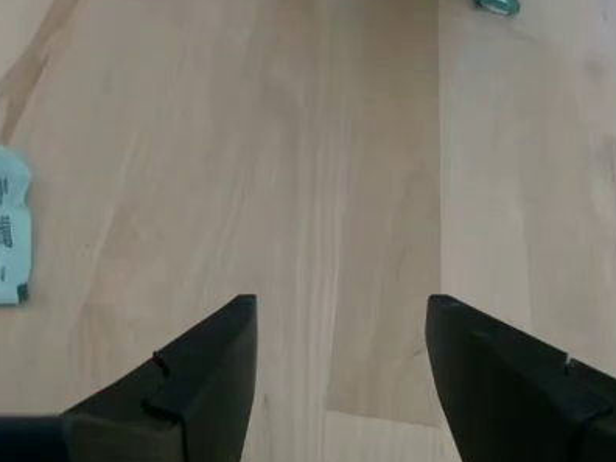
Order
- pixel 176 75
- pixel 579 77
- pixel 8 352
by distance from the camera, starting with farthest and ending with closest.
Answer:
1. pixel 579 77
2. pixel 176 75
3. pixel 8 352

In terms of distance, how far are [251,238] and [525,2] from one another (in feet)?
0.876

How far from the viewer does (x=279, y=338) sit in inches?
7.49

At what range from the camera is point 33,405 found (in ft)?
0.511

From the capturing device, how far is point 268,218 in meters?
0.210

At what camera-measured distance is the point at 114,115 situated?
208mm

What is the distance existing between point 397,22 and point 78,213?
0.675 feet

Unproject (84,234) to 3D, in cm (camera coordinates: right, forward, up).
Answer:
(-8.3, 18.3, -0.1)

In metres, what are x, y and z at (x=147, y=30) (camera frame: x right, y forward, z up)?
(-0.075, 0.231, 0.094)

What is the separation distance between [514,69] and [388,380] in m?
0.210

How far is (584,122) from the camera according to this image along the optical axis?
0.303m

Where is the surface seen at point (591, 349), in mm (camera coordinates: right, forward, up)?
(131, 234, -54)

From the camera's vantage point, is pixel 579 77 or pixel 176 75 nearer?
pixel 176 75

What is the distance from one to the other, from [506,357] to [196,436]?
0.046 metres

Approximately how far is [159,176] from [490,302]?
0.154m

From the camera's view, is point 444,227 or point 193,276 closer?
point 193,276

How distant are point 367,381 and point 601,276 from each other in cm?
14.3

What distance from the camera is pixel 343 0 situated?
0.282 metres

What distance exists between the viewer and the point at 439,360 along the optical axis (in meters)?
0.099

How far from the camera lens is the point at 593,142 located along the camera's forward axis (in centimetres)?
29.8

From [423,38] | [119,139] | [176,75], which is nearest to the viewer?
[119,139]

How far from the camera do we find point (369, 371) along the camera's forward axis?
0.644 feet

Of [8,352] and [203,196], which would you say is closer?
[8,352]
